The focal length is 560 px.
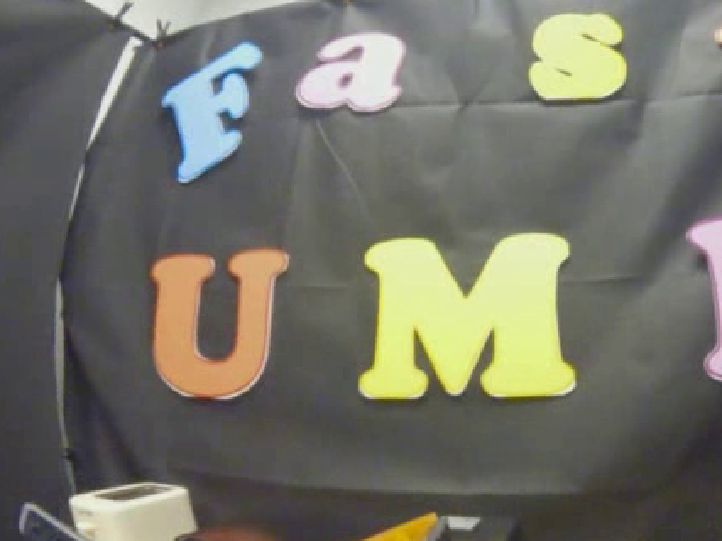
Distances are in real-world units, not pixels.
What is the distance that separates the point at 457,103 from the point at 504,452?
2.328 feet

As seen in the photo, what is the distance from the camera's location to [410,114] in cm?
101.0

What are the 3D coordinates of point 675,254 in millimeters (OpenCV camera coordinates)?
(493, -36, 757)

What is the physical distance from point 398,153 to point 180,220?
474 mm

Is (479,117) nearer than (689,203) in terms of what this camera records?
No

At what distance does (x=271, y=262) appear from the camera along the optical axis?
100.0 cm

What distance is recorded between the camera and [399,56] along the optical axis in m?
1.055

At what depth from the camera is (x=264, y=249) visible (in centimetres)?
101.4

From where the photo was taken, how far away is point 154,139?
1169 millimetres

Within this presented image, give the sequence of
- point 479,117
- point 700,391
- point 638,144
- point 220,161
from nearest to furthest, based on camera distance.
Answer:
1. point 700,391
2. point 638,144
3. point 479,117
4. point 220,161

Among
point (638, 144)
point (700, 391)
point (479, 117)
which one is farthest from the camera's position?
point (479, 117)

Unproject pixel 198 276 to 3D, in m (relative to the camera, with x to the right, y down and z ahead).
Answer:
(-0.322, 0.007, 1.032)

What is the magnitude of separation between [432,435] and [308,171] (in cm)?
58.7

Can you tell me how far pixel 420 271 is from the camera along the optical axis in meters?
0.914

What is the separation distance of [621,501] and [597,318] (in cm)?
33.0

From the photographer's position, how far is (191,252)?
1.064 metres

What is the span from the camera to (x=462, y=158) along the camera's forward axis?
946 millimetres

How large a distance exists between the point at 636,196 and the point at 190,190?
875 millimetres

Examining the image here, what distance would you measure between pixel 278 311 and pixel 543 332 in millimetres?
471

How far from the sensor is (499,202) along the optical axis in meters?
0.897

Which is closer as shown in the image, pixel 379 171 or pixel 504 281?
pixel 504 281

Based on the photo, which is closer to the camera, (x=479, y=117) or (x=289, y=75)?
(x=479, y=117)

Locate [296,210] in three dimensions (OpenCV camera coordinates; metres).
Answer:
(-0.125, -0.125, 1.017)
